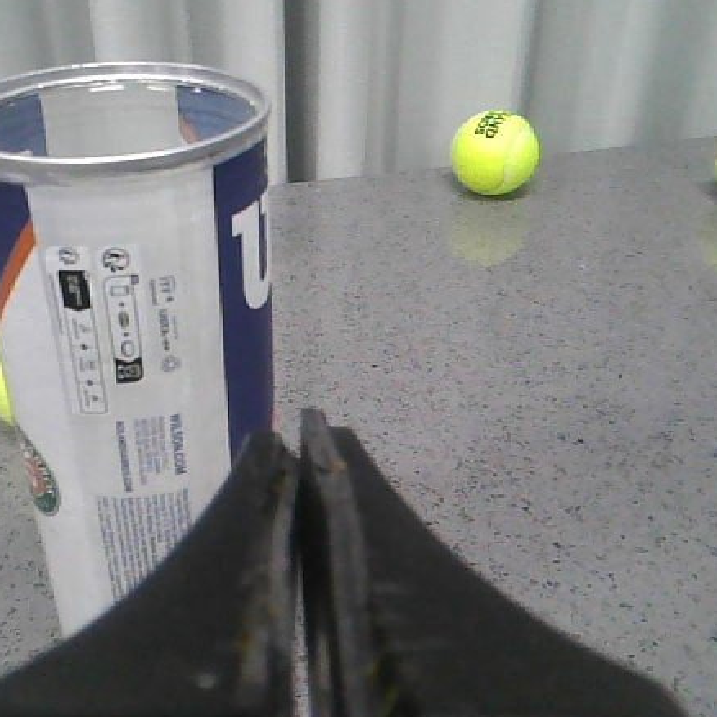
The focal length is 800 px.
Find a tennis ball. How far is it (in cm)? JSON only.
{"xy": [496, 143], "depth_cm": 61.3}
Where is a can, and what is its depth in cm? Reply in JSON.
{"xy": [110, 179], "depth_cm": 16.3}
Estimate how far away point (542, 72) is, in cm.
73.5
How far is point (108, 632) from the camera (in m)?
0.06
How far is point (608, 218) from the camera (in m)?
0.61
